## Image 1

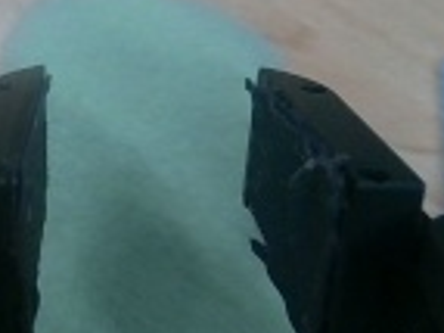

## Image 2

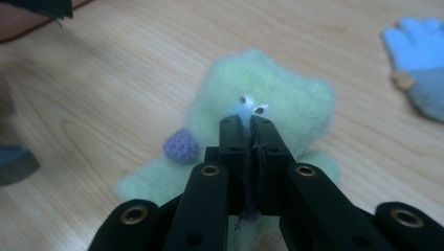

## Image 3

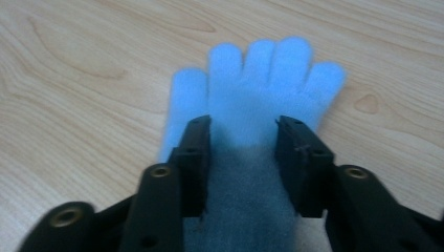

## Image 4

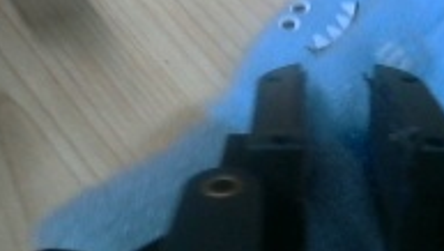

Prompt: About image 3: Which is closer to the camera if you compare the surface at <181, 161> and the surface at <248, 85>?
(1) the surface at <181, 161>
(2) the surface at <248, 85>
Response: (1) the surface at <181, 161>

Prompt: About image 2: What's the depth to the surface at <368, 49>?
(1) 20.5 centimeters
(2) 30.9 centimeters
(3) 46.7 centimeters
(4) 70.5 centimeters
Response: (1) 20.5 centimeters

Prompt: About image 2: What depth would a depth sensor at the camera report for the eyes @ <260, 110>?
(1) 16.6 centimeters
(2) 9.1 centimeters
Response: (2) 9.1 centimeters

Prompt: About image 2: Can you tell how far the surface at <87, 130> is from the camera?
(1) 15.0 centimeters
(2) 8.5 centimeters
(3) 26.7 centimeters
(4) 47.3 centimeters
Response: (1) 15.0 centimeters

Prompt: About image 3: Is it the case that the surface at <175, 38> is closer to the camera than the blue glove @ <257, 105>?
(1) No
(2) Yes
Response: (1) No

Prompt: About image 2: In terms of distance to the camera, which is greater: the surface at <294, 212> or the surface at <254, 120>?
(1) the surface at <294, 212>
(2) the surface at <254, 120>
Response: (2) the surface at <254, 120>

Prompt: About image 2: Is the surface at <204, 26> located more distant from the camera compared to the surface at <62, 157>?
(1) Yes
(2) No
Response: (1) Yes

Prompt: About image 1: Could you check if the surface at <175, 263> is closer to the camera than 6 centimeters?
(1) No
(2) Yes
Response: (1) No

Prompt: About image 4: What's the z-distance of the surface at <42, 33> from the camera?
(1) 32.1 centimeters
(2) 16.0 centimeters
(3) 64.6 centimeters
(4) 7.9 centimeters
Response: (2) 16.0 centimeters

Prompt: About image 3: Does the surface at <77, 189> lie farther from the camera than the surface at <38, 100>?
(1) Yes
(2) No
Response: (2) No

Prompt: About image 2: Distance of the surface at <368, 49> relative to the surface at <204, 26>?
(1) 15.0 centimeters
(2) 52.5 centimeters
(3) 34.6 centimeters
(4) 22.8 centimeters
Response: (1) 15.0 centimeters

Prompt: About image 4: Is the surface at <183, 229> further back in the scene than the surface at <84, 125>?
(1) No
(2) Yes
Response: (1) No

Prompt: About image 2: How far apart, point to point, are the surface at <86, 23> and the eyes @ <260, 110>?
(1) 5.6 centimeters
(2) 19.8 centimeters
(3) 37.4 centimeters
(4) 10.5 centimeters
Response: (2) 19.8 centimeters

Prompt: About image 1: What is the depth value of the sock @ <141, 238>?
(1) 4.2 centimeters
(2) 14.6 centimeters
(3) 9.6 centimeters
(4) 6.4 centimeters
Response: (2) 14.6 centimeters

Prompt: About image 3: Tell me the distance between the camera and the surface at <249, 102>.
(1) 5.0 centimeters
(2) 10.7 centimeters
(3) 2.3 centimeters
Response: (2) 10.7 centimeters

